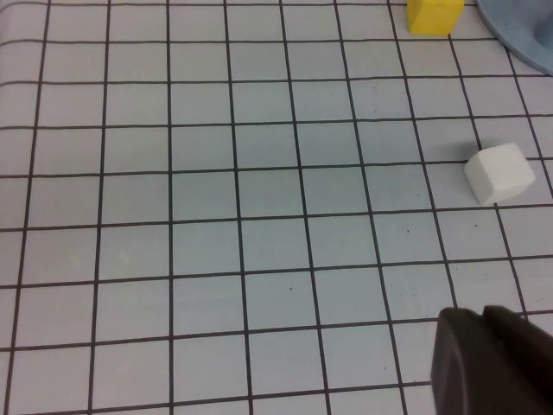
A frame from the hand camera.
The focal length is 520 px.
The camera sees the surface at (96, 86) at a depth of 452 millimetres.
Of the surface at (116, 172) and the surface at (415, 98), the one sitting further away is the surface at (415, 98).
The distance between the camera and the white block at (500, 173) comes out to 424 millimetres.
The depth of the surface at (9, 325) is 358 millimetres.
